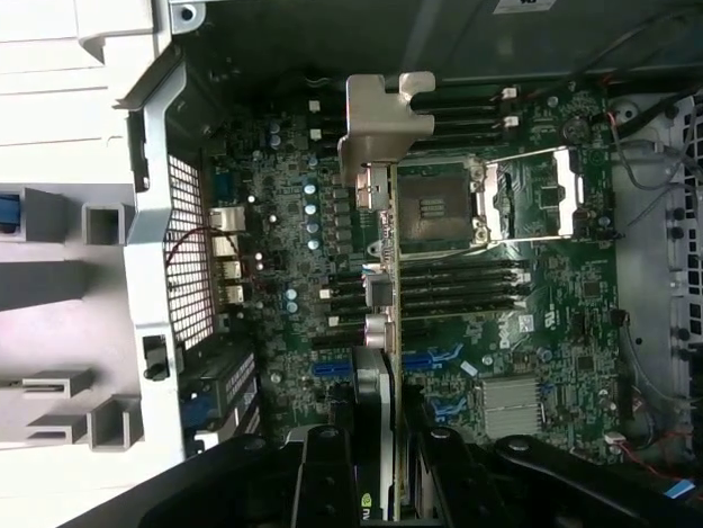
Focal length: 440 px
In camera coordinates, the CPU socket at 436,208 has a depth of 33.7 cm.
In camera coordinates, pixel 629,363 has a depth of 34.7 cm.
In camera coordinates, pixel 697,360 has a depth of 29.6 cm.
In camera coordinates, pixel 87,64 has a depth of 34.9 cm.
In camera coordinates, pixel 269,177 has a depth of 33.5 cm.
